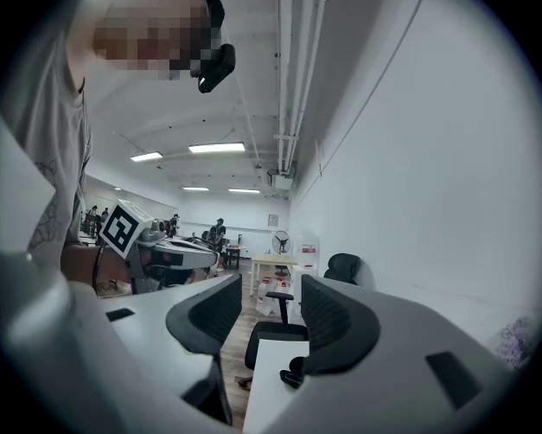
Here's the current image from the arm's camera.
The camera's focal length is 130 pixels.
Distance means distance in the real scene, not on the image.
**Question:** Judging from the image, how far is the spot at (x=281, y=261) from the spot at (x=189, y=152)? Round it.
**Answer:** roughly 4.1 metres

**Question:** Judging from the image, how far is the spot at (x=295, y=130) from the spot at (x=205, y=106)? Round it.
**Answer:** roughly 2.1 metres

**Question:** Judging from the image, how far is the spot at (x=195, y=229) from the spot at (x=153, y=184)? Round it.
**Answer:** roughly 2.8 metres

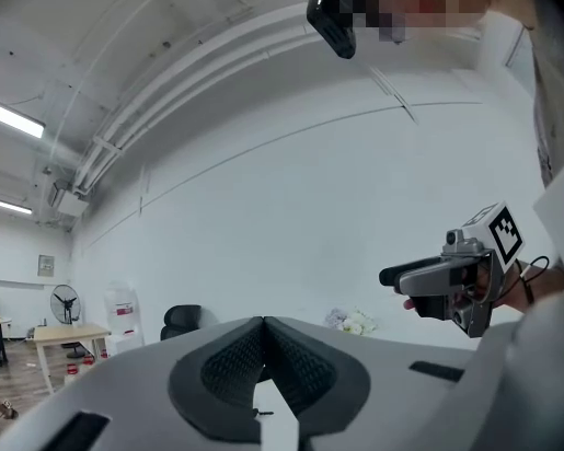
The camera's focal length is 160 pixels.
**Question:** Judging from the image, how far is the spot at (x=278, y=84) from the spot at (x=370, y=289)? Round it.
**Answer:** roughly 1.6 metres

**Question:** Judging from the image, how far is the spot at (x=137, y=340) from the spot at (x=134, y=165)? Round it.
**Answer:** roughly 2.2 metres

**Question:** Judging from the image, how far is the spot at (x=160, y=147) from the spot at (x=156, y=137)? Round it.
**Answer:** roughly 0.3 metres

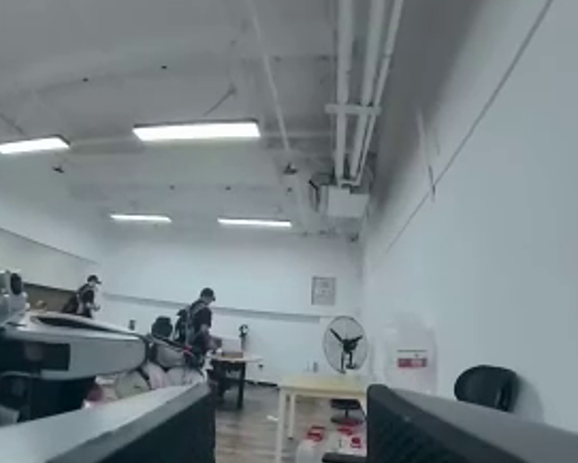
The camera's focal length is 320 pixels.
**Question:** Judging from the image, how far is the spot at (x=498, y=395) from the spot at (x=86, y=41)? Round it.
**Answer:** roughly 4.1 metres

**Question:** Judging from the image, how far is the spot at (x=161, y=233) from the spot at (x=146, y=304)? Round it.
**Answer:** roughly 1.4 metres

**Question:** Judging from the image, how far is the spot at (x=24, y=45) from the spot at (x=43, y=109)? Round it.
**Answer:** roughly 1.2 metres

